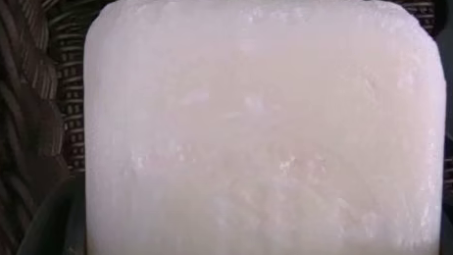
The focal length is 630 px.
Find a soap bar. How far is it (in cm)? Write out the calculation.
Pixel: (263, 99)
Endpoints: (88, 247), (437, 247)
Apparent size = 437 - 88 = 349 px
Physical size ≈ 6.3 cm
Depth = focal length * physical size / apparent size = 630 * 6.3 / 349 = 11.4 cm
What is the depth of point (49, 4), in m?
0.259
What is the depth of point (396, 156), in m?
0.109
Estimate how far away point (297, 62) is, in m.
0.107
